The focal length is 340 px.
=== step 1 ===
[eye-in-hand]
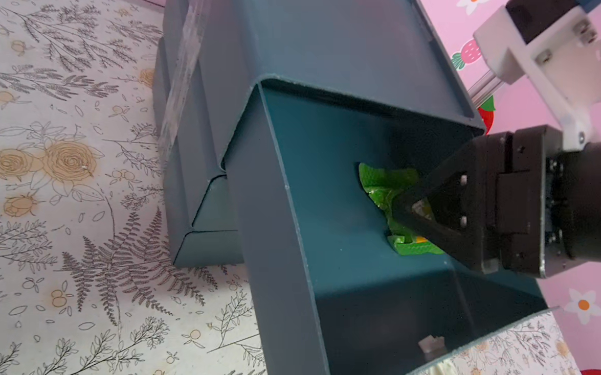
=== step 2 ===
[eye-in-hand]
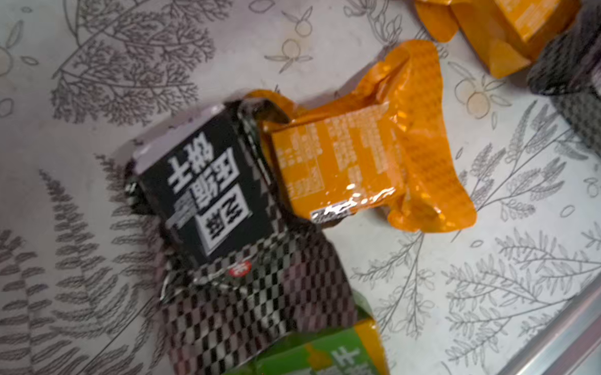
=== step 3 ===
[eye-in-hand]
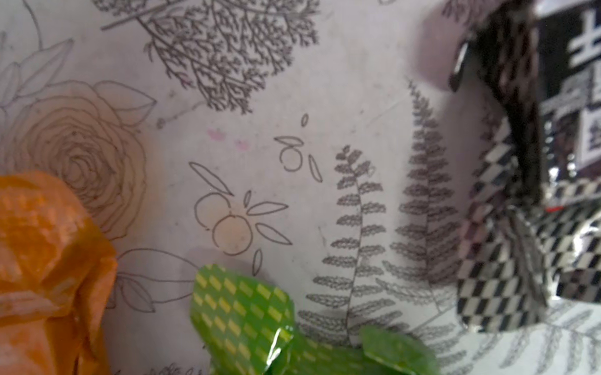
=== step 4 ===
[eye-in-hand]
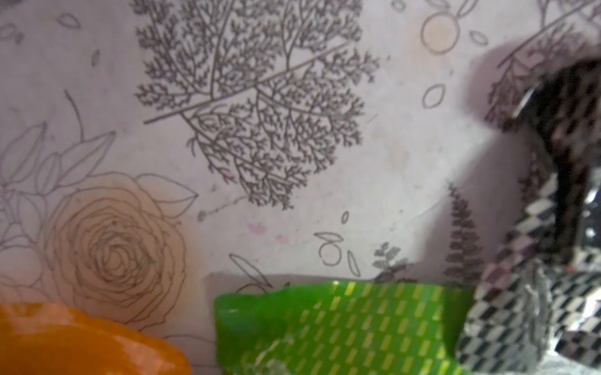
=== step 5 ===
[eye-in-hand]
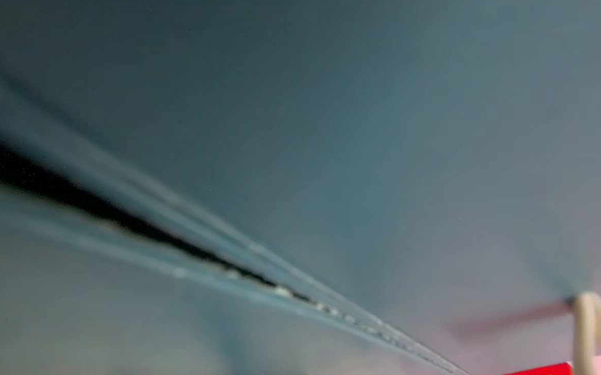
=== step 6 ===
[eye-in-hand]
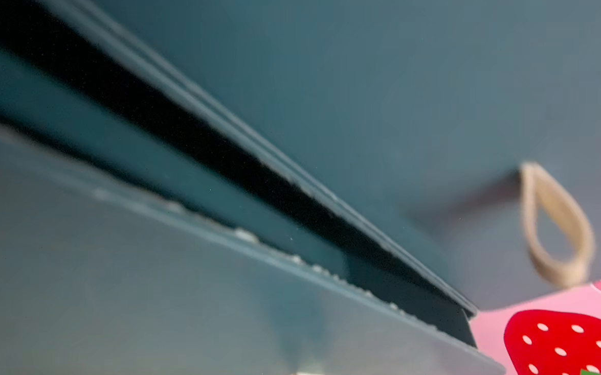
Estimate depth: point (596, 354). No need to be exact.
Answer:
0.48 metres
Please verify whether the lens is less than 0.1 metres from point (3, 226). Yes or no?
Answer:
yes
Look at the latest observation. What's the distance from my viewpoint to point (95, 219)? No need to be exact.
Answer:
0.04 metres
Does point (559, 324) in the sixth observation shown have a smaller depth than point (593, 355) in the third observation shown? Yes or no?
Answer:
no
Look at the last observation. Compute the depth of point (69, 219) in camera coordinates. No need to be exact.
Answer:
0.04 metres
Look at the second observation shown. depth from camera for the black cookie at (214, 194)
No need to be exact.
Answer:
0.10 metres
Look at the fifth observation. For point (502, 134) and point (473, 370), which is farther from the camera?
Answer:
point (473, 370)
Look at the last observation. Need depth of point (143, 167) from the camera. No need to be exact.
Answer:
0.05 metres
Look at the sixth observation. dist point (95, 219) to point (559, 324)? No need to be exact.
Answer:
0.69 metres
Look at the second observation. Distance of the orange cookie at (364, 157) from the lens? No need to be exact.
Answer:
0.11 metres
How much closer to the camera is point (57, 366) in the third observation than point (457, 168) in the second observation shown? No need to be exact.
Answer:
0.06 metres
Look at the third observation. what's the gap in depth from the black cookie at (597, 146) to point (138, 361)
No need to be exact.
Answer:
0.02 metres
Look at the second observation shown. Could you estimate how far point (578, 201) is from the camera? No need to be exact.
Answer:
0.14 metres
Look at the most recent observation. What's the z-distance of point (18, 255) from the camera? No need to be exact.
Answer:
0.05 metres
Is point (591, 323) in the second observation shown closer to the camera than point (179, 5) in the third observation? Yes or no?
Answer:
no
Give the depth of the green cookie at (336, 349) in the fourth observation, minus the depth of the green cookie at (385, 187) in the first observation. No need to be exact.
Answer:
-0.18 metres
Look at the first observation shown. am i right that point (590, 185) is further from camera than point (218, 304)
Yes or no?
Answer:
no
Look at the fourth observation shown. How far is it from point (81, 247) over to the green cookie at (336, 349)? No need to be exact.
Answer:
0.07 metres
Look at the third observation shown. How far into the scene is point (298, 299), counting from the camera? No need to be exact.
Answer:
0.09 metres
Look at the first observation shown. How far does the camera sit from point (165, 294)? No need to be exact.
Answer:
0.30 metres
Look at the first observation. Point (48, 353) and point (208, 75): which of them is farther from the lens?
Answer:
point (48, 353)
